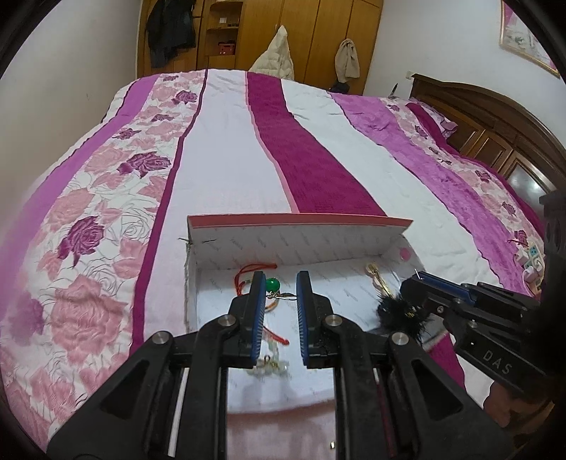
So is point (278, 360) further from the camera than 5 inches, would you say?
Yes
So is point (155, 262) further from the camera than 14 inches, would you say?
No
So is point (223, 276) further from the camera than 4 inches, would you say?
Yes
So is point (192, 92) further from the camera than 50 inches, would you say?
No
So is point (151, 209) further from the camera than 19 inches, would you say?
No
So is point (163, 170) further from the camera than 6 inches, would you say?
Yes
